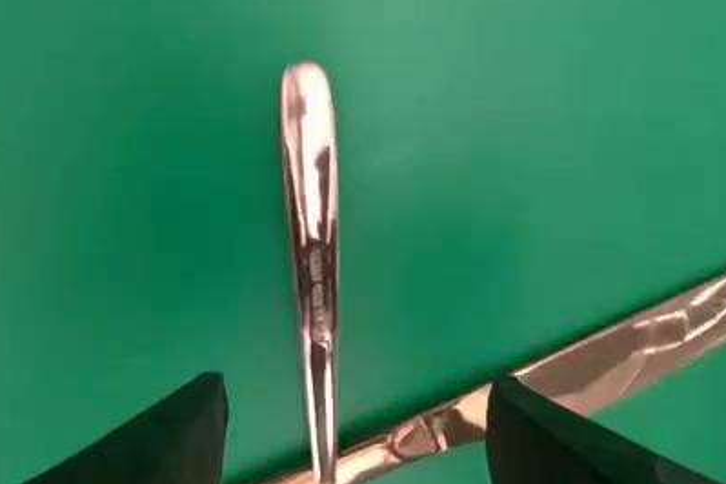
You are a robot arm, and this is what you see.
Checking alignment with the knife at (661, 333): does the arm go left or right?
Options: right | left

right

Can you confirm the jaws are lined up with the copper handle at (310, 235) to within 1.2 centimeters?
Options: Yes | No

No

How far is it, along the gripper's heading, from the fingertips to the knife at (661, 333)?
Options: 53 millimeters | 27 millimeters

27 millimeters

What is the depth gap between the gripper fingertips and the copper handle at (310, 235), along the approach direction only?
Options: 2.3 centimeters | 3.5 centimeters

2.3 centimeters

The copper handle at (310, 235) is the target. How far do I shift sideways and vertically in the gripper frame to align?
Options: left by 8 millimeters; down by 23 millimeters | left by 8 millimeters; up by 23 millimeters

left by 8 millimeters; up by 23 millimeters

